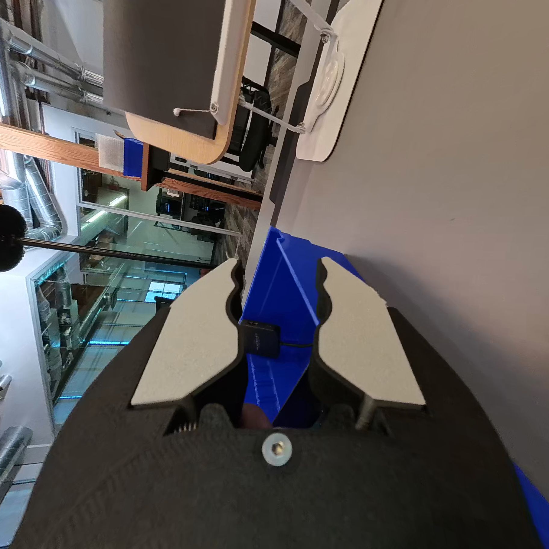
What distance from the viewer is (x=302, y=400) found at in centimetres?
24.9

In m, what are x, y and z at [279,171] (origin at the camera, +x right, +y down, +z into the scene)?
(0.011, -0.256, 0.617)

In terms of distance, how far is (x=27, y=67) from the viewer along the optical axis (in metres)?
2.43

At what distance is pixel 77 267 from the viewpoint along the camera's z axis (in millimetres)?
3911

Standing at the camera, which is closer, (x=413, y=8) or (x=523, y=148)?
(x=523, y=148)

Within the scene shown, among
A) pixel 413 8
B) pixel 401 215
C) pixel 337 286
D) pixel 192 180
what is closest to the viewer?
pixel 337 286

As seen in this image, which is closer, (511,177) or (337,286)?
(337,286)

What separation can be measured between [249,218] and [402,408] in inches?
160.87

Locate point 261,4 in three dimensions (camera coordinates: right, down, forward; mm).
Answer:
(-189, -3822, 3561)

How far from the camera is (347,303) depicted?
0.09m

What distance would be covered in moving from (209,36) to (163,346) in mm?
431

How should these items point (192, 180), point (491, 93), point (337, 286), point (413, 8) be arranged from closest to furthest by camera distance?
point (337, 286), point (491, 93), point (413, 8), point (192, 180)

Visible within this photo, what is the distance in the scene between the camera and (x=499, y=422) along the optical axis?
0.14m

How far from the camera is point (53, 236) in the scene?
122.75 inches

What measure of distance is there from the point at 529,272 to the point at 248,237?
3843 mm

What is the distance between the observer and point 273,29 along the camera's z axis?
3.75 m

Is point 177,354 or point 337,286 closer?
point 177,354

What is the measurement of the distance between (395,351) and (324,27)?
518 mm

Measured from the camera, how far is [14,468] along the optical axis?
11.740 ft

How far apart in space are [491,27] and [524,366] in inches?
9.52

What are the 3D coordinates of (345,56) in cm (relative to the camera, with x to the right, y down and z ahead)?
(10.6, -32.7, 37.3)

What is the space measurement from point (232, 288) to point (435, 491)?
0.269 feet

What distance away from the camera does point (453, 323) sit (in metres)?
0.18
